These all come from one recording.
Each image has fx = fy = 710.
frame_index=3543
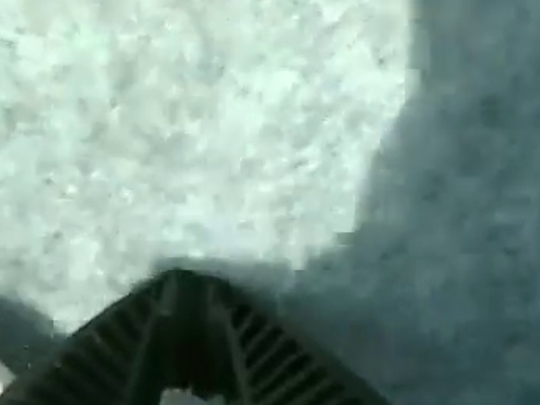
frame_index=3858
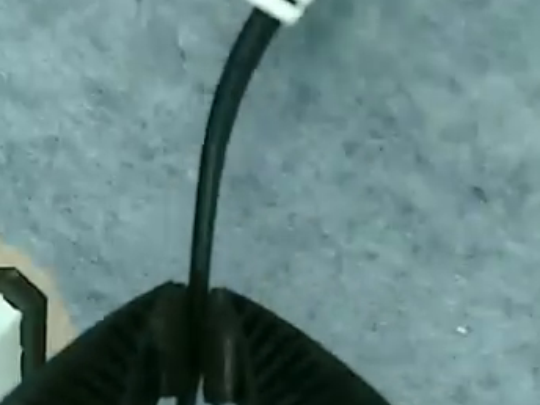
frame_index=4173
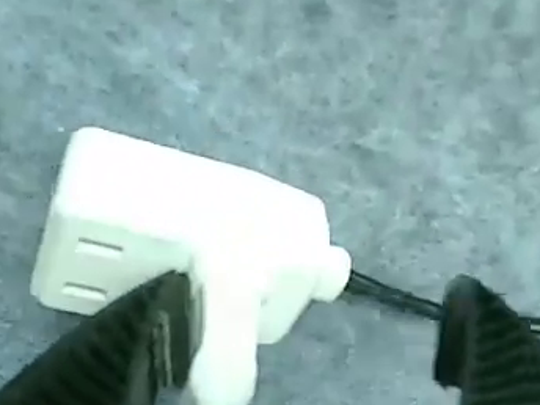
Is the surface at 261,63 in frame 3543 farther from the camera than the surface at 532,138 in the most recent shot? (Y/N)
N.
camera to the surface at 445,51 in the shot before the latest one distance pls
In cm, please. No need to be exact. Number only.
13
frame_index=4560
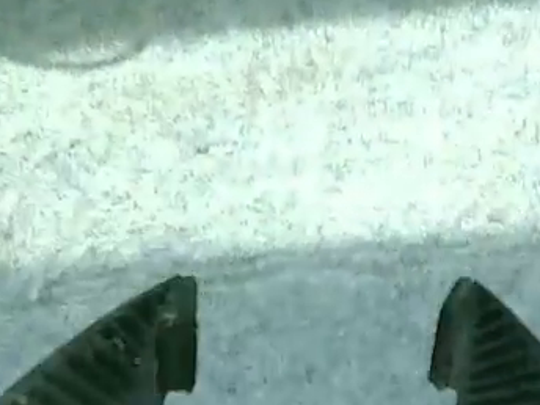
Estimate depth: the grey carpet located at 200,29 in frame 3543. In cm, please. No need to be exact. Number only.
9
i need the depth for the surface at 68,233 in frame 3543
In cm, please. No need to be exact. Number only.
11
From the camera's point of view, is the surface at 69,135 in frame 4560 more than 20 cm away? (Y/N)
Y.
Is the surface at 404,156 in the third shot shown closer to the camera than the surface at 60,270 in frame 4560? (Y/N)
Y.
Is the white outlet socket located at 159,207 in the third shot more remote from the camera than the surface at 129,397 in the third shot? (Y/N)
Y.
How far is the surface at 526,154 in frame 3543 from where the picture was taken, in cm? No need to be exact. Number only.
11
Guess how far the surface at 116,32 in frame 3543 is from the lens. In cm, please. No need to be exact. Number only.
9
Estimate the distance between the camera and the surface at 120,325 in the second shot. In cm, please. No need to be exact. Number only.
11
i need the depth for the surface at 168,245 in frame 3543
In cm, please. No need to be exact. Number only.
11
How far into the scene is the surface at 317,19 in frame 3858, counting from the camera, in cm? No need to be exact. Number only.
13
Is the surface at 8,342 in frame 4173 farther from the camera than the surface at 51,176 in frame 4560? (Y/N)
N.
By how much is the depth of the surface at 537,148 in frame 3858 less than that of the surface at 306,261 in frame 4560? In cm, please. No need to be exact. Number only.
14
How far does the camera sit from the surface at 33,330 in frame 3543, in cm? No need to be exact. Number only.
12
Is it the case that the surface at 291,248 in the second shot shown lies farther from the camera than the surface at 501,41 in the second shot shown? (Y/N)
Y.
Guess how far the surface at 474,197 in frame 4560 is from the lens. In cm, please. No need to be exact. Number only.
28
